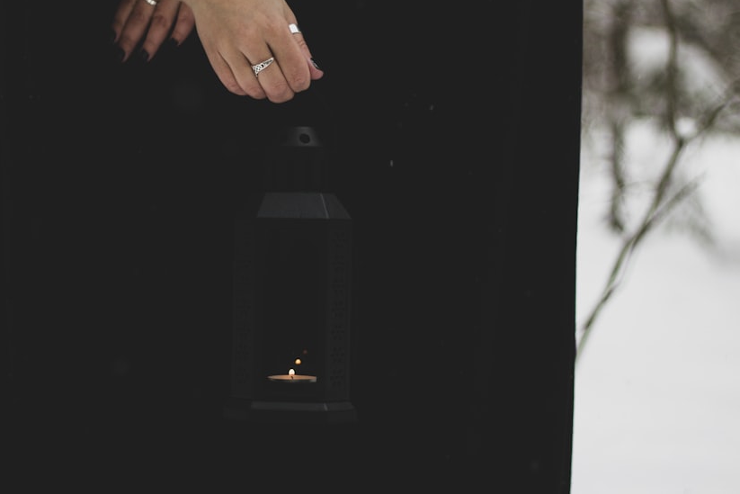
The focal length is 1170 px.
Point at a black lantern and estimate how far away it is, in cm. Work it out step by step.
Pixel: (292, 294)
Opposite edges: (289, 418), (298, 127)
Size in the image = √((298 − 289)² + (418 − 127)²) = 291 px
Actual size ≈ 23.0 cm
Depth = focal length × actual size / size in the image = 1170 × 23.0 / 291 = 92.5 cm
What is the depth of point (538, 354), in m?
1.035
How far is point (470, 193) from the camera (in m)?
1.000
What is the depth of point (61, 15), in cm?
95.5
